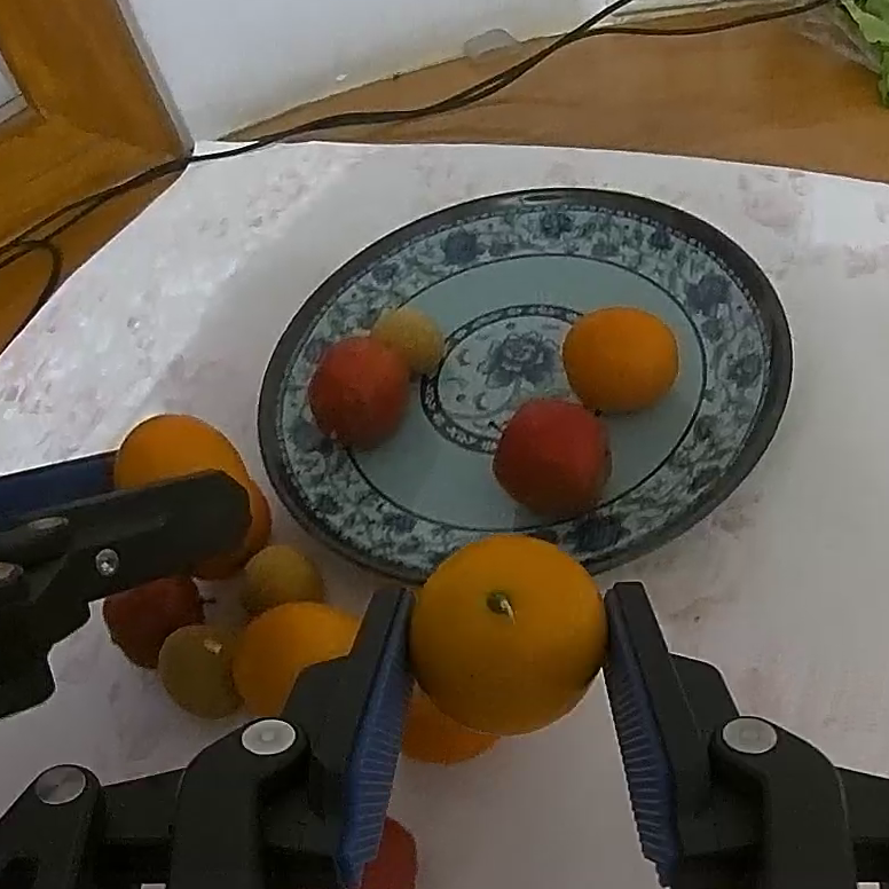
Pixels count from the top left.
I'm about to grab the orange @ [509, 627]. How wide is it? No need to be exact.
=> Somewhere near 0.03 m.
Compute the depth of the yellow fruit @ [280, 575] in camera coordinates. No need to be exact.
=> 0.18 m from the camera.
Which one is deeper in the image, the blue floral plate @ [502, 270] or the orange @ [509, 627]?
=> The blue floral plate is deeper.
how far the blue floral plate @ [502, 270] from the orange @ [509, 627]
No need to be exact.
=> They're about 0.20 m apart.
